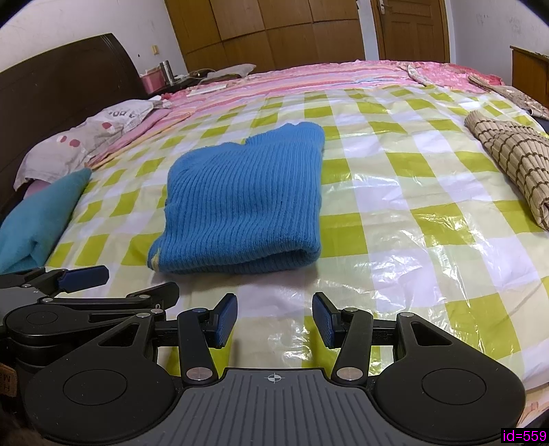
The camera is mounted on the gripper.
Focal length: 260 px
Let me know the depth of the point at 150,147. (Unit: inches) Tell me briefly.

The distance from the camera to the point at 150,147 is 22.7 inches.

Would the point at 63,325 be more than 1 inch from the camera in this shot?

yes

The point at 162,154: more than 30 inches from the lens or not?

no

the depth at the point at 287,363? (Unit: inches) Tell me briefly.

Along the camera's viewing axis, the point at 287,363 is 6.2 inches out.

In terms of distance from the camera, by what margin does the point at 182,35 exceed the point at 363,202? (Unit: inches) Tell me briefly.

The front-to-back separation from the point at 363,202 back to the point at 182,35 is 58.4 inches.

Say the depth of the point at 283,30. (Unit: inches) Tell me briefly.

The point at 283,30 sits 66.2 inches from the camera.

